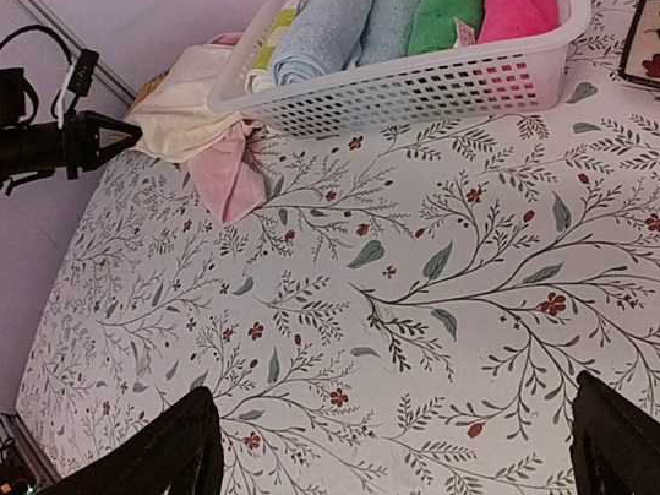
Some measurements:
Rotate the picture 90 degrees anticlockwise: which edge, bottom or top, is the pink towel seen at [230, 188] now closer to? bottom
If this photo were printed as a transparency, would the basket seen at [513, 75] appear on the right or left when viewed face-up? right
